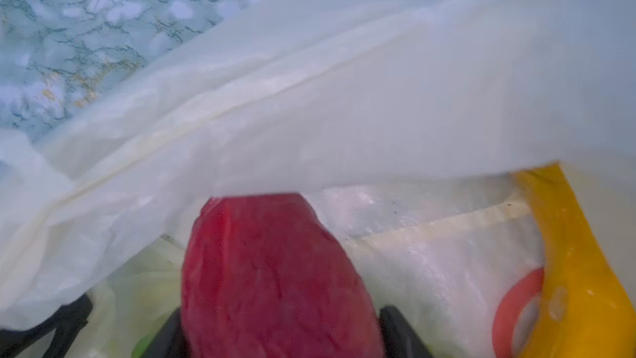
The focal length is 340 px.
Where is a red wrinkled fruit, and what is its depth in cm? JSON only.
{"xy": [290, 337], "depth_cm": 7.2}
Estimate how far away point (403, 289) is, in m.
0.180
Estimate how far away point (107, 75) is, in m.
0.236
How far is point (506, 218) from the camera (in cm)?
17.1
